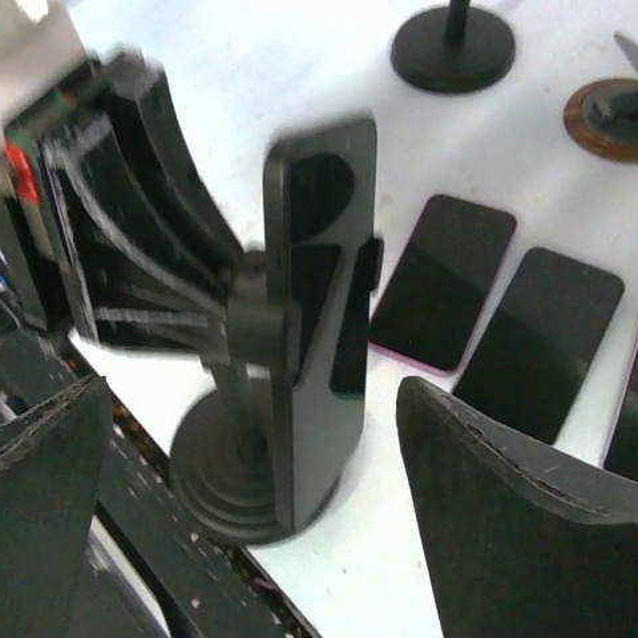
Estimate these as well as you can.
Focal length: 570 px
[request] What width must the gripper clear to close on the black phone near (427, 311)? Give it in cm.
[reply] 7
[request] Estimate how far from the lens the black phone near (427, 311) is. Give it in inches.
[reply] 16
